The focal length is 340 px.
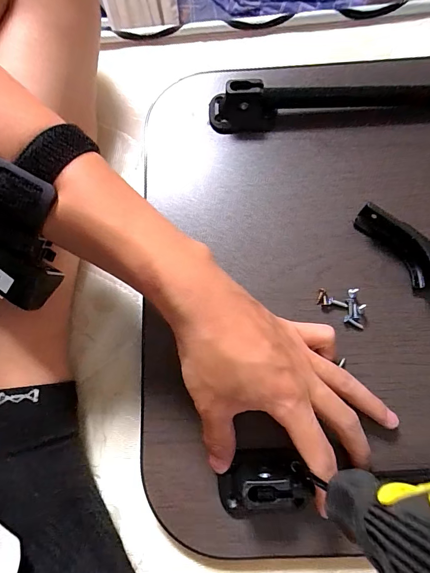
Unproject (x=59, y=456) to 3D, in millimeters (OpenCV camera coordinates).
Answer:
(-104, 113, 228)

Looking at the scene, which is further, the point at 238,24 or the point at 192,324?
the point at 238,24

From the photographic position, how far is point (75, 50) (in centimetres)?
25.9

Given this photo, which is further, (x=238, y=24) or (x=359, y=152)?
(x=238, y=24)

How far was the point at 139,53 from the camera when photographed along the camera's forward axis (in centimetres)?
36.1

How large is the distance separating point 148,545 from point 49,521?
0.248ft

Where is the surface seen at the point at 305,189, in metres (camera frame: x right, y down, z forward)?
(0.077, -0.083, 0.293)

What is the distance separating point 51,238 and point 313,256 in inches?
7.53

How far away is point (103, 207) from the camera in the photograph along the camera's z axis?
189 millimetres

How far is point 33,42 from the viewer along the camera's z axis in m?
0.248

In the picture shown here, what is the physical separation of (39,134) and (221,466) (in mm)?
231

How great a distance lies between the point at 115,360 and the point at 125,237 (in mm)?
131

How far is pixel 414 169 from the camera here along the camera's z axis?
0.969 ft

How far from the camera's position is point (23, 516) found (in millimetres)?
198

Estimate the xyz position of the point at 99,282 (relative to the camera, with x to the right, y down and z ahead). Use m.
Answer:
(-0.099, -0.004, 0.293)

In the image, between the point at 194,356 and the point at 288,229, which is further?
the point at 288,229

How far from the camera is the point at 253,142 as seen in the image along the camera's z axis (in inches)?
12.05

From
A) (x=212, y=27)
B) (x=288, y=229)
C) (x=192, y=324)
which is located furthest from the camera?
(x=212, y=27)

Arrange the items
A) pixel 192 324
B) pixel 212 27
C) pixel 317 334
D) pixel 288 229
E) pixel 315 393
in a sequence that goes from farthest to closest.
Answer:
pixel 212 27
pixel 288 229
pixel 317 334
pixel 315 393
pixel 192 324

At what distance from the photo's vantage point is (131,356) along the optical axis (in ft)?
0.905

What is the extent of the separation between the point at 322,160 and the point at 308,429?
223 mm

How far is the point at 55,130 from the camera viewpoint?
18.9cm

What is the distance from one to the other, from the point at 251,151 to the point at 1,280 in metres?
0.221
